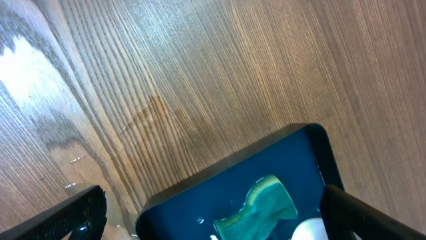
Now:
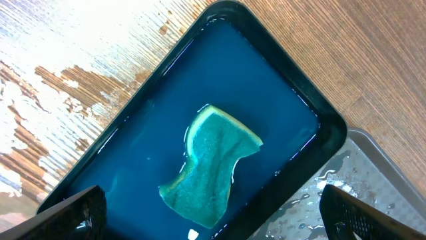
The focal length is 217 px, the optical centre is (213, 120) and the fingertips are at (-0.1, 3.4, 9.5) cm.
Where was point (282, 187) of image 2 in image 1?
out of view
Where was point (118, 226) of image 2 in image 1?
[162, 235]
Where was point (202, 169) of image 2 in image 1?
[258, 218]
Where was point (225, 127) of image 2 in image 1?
[283, 194]
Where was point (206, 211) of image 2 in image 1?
out of view
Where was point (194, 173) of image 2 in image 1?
[247, 219]
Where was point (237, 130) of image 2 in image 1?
[289, 199]
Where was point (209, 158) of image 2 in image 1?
[266, 212]
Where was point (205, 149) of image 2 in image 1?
[266, 205]
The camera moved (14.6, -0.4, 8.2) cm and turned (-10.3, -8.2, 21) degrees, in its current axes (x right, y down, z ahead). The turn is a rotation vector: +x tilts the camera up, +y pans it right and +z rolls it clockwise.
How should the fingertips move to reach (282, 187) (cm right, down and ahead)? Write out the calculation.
In image 1: out of view, so can't triangulate
Depth by eye: about 25.6 cm
Right of the camera = (x - centre x) * depth / focal length = (282 - 213) * 25.6 / 217 = 8.1 cm
Down from the camera = (y - centre y) * depth / focal length = (187 - 120) * 25.6 / 217 = 7.9 cm
From the fingertips = (right, down, depth) - fingertips = (8.1, 7.9, 25.6) - (-0.1, 3.4, 9.5) = (8.2, 4.5, 16.1) cm
Between the fingers? no
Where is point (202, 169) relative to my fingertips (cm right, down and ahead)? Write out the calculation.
In image 1: (258, 218)
Lens distortion: small
With the camera's turn undone = (258, 218) rotated by (10.3, 8.2, -21) degrees = (313, 151)
Disparity in x = 313 - 202 = 111 px
Pixels from centre = 313 - 213 = 100 px
Depth = (focal length * move right - pixels from centre * move ahead) / disparity = (217 * 14.6 - 100 * 8.2) / 111 = (3168.2 - 820) / 111 = 2348.2 / 111 = 21.2 cm
Right of the camera = (x - centre x) * depth / focal length = (202 - 213) * 21.2 / 217 = -1.1 cm
Down from the camera = (y - centre y) * depth / focal length = (169 - 120) * 21.2 / 217 = 4.8 cm
From the fingertips = (right, down, depth) - fingertips = (-1.1, 4.8, 21.2) - (-0.1, 3.4, 9.5) = (-1.0, 1.4, 11.7) cm
Between the fingers? no
